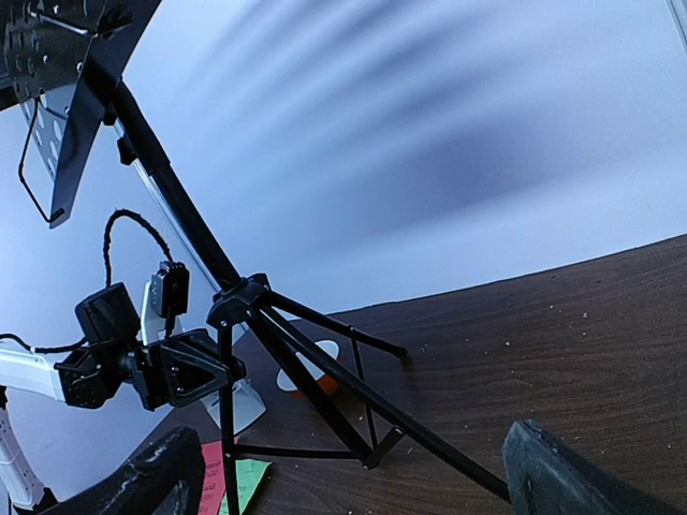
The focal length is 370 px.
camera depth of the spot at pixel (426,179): 23 inches
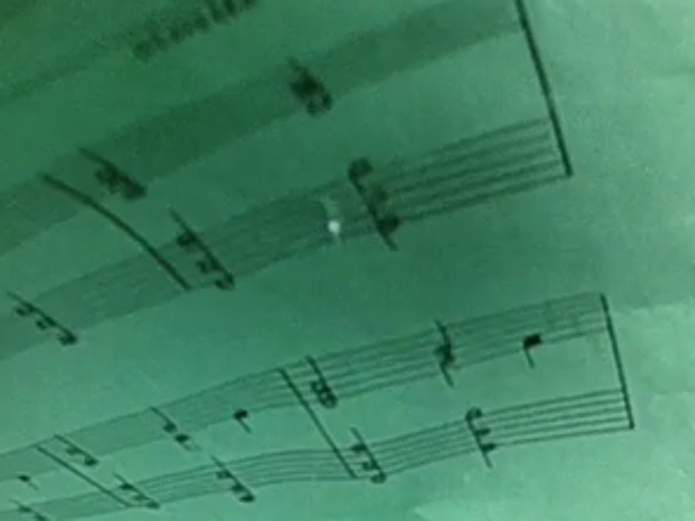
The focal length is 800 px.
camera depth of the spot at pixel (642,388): 4 inches
